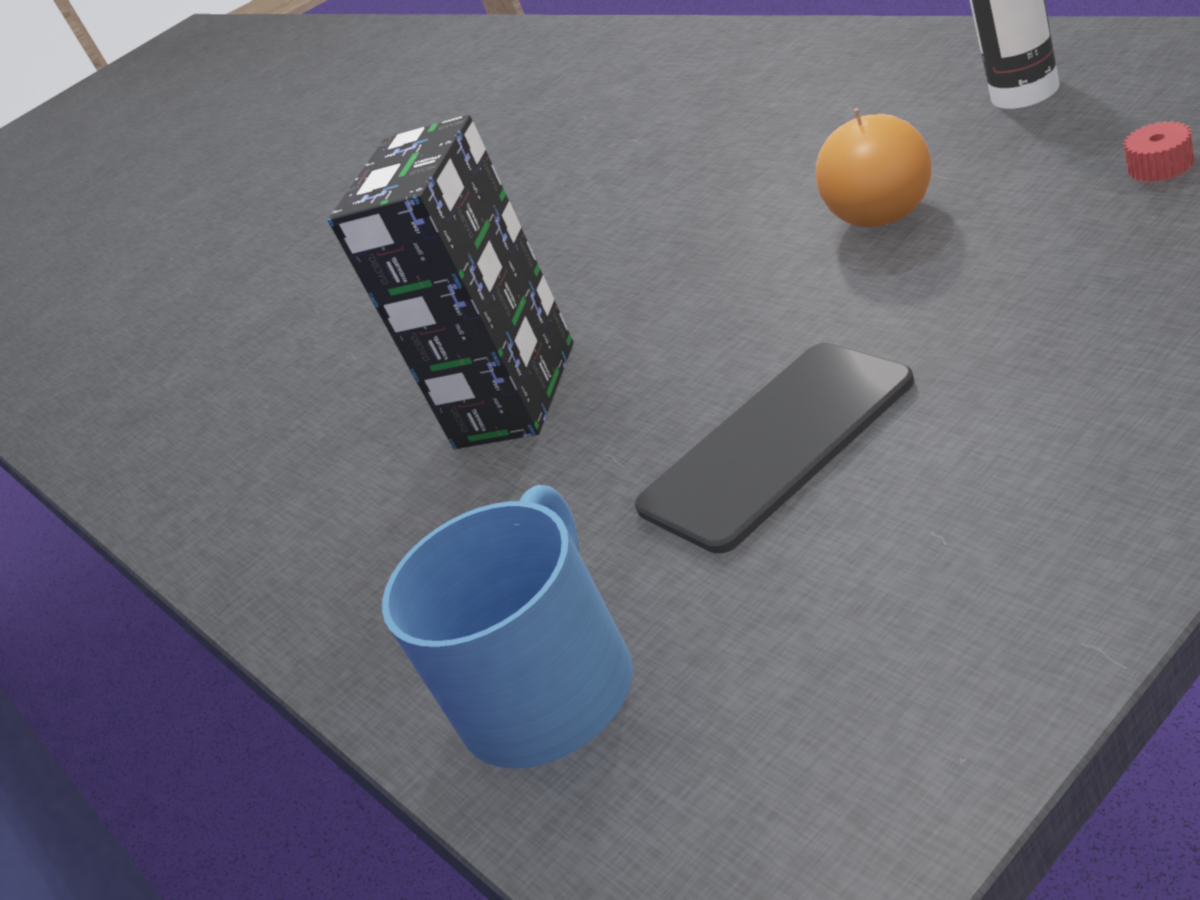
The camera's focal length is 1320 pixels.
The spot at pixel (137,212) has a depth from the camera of 142.6 centimetres.
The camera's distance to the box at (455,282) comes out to 72.6 centimetres.
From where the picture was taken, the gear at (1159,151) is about 74.5 centimetres away.
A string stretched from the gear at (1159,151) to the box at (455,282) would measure 40.4 centimetres.
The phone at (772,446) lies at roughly 68.1 centimetres from the camera.
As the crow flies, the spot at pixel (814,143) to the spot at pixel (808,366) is 29.3 centimetres.
